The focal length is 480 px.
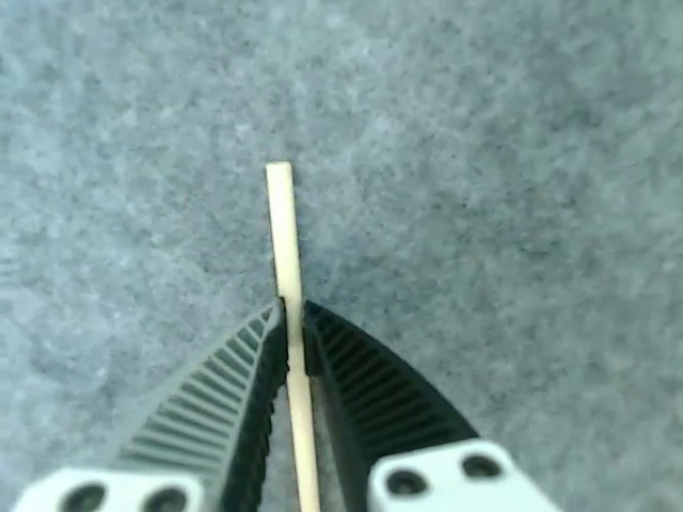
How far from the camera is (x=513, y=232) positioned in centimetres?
11.9

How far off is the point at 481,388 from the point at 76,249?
108 millimetres

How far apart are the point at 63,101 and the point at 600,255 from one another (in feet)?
0.427

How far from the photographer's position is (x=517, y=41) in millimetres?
106

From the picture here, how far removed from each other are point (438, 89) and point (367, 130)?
0.058ft

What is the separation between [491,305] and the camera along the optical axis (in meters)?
0.125

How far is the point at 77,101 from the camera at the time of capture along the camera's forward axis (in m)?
0.103

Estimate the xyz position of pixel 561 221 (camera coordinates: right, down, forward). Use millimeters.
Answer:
(55, -9, 119)

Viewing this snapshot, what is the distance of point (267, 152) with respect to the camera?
0.355 feet

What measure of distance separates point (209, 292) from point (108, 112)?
4.6 cm

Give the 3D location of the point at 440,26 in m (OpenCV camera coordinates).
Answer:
(0.021, -0.049, 0.103)

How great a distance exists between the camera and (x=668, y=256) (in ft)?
0.401

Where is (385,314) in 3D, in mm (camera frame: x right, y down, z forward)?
(12, 14, 122)

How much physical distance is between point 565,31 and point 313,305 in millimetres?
84

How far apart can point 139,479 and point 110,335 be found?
2.21 inches

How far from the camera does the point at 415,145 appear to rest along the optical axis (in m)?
0.109

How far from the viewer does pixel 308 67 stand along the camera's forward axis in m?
0.103

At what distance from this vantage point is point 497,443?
137mm
